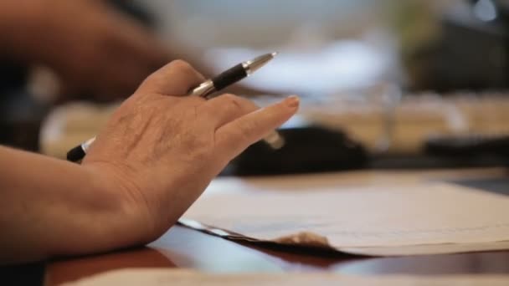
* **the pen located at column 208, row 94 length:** 13.7cm
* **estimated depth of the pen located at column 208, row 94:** 71.3cm
